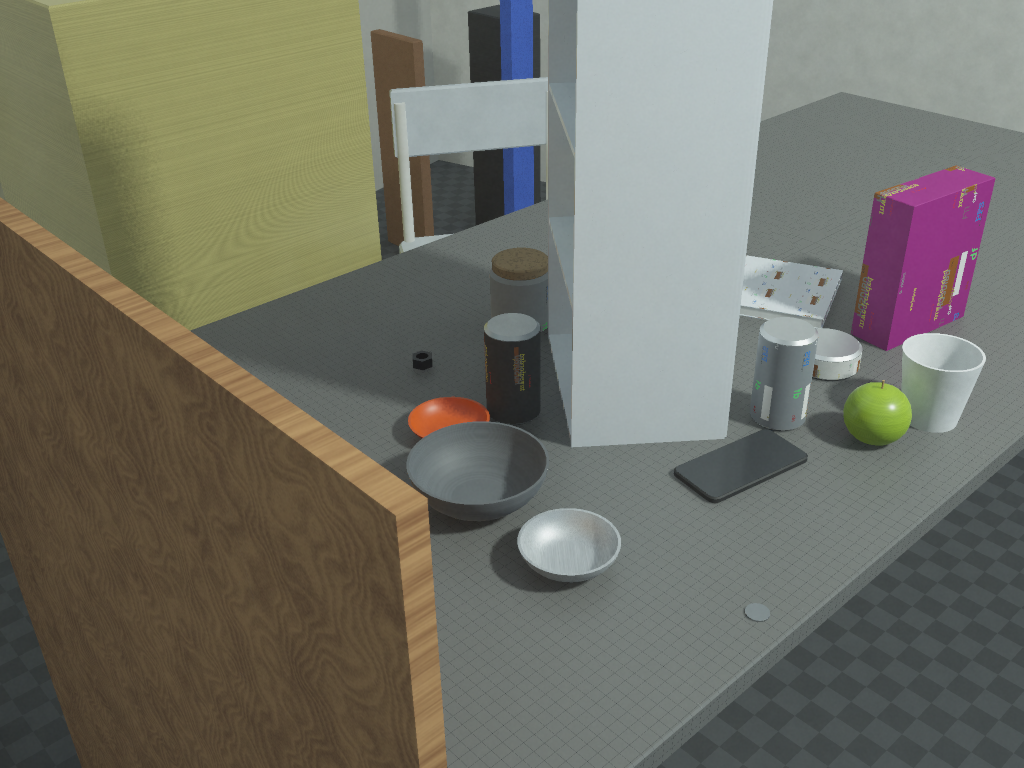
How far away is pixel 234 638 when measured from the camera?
31.43 inches

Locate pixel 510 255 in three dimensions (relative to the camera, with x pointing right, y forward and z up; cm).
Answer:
(-0.2, 144.3, 17.6)

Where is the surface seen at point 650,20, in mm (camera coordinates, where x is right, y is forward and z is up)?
(129, 980, 338)

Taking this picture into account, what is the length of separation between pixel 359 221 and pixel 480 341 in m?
1.244

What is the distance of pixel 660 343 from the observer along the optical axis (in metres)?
1.161

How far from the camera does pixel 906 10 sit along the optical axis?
3324 mm

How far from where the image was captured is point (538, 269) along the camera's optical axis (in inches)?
55.42

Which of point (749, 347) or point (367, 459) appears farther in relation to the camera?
point (749, 347)

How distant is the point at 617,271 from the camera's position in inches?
43.76

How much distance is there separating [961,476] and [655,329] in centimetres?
37.7

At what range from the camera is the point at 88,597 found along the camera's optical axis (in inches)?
45.08

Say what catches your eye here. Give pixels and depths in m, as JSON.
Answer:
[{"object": "box", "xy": [920, 255], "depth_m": 1.351}, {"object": "coin", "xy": [757, 612], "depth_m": 0.985}]

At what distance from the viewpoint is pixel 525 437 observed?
1.163m

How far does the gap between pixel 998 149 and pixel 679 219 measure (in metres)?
1.300

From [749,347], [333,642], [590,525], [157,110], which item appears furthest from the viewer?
[157,110]

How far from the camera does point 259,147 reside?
2.328 meters

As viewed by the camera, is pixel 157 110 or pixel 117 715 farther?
pixel 157 110

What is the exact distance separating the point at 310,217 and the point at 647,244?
154.4 cm
